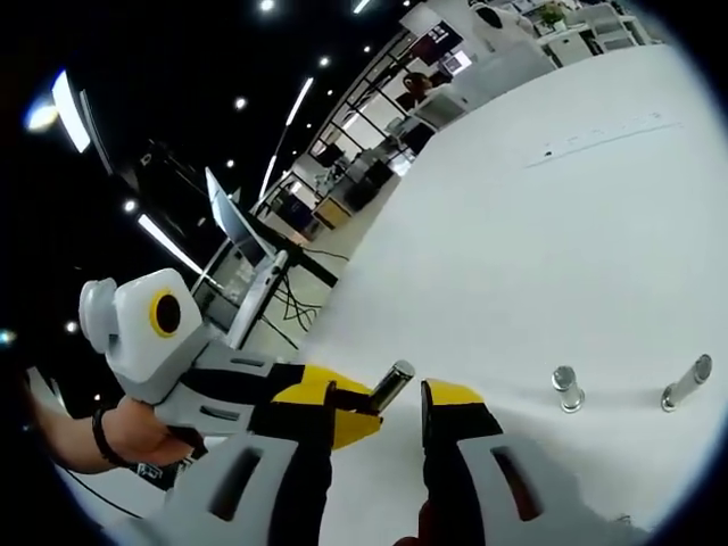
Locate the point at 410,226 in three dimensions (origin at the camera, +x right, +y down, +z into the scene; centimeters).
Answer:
(7.0, -10.0, 46.1)

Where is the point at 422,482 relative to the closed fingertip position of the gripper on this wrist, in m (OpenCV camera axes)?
(0.033, 0.096, 0.008)

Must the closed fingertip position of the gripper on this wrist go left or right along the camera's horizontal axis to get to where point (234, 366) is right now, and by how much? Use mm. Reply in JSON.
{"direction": "left", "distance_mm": 97}

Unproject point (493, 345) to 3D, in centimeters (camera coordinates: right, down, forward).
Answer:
(9.8, 5.6, 17.7)

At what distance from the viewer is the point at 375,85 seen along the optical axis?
442.3 centimetres

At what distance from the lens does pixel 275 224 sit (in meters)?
5.446

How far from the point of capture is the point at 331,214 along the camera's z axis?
4962 millimetres

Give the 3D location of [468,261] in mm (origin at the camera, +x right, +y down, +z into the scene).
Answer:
(110, -20, 268)

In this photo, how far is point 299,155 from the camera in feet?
18.116

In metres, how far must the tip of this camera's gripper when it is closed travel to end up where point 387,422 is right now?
0.112

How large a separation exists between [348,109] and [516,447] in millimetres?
6311

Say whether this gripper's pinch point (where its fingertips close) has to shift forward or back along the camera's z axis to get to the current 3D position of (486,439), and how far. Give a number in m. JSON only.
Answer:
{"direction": "back", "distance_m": 0.074}

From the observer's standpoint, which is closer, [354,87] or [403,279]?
[403,279]

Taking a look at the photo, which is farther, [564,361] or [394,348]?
[394,348]

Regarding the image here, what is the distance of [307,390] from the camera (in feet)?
0.313

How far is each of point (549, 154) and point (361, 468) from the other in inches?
17.98

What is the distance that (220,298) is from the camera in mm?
4626

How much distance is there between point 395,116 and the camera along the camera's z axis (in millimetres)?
4640

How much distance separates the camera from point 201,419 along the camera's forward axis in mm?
89

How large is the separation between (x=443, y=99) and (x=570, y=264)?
1913mm

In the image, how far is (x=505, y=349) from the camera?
164mm

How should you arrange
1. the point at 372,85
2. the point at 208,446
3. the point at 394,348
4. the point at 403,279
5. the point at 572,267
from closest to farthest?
1. the point at 208,446
2. the point at 572,267
3. the point at 394,348
4. the point at 403,279
5. the point at 372,85

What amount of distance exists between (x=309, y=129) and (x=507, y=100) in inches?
234.74

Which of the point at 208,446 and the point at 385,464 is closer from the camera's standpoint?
the point at 208,446

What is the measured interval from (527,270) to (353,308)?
0.985 ft

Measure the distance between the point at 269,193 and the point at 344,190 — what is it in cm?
212.9

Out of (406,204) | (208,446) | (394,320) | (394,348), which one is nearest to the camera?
(208,446)
